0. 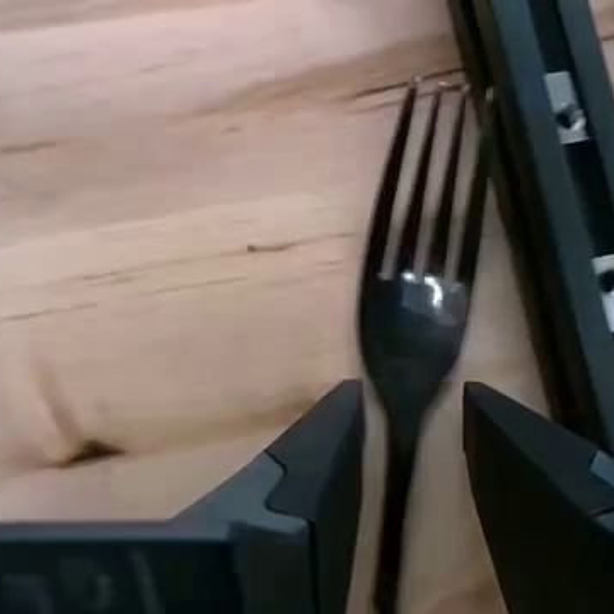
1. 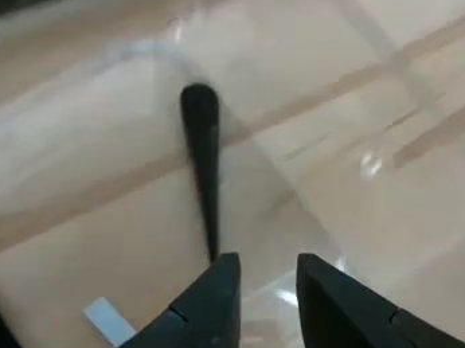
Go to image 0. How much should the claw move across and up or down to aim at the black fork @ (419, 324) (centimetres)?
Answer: 0.0 cm left, then 1.3 cm up
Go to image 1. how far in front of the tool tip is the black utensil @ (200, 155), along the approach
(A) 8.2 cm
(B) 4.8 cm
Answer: (A)
